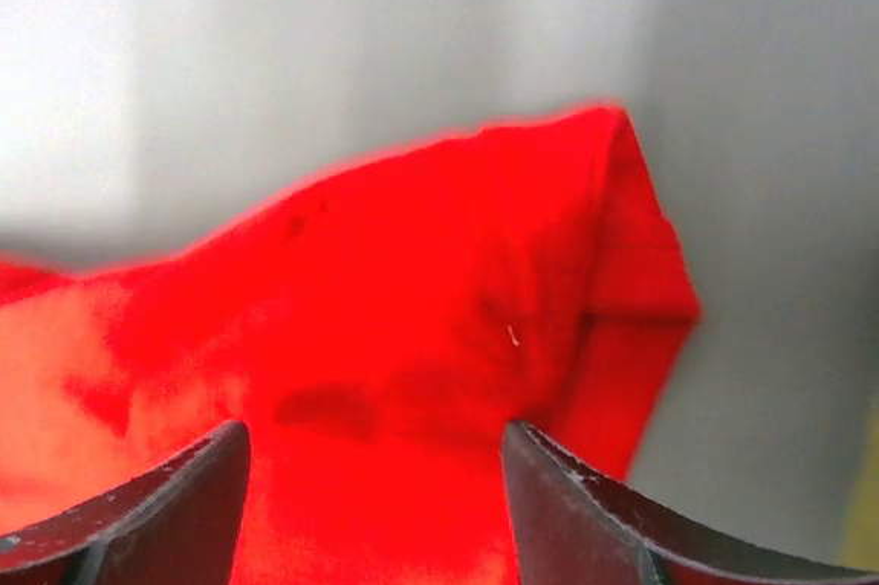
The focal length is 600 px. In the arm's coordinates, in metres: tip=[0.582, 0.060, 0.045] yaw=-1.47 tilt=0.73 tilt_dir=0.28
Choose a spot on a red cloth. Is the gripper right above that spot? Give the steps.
Red cloth: pixel (456, 286)
Going straight down, the gripper lands at: (377, 428)
Offset right in the image ~ 0.019 m
Offset up in the image ~ 0.037 m
Image right, in the arm's axes = (cos(yaw), sin(yaw)) = (cos(-1.47), sin(-1.47)) = (0.101, -0.995)
Image up, in the arm's axes = (-sin(yaw), cos(yaw)) = (0.995, 0.101)
Move = offset right * image right + offset up * image up = 0.019 * (0.101, -0.995) + 0.037 * (0.995, 0.101) = (0.039, -0.015) m
Goal = tip + move = (0.582, 0.060) + (0.039, -0.015) = (0.621, 0.045) m
Distance to move = sqrt(0.039**2 + (-0.015)**2) = 0.042 m
Lined up (within 0.02 m)? 0.042 >= 0.02, so no
